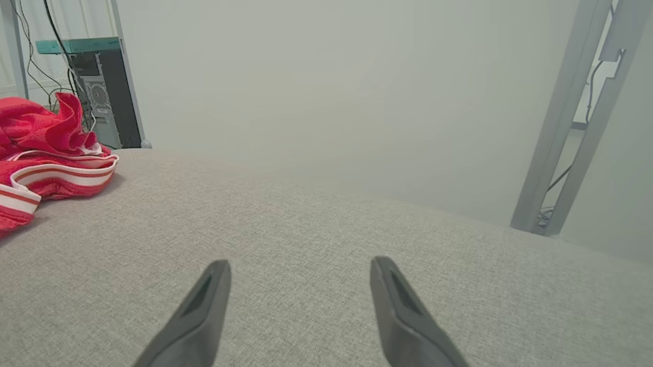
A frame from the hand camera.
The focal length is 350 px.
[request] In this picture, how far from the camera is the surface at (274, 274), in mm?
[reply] ~204 millimeters.
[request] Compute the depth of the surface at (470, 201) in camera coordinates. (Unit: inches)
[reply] ~22.6 inches.
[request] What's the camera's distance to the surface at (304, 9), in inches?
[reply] ~23.8 inches.
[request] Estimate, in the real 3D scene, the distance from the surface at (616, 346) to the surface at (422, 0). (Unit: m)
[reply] ~0.492 meters.
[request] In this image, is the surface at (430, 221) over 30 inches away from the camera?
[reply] No.
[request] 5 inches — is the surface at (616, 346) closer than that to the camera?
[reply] No.
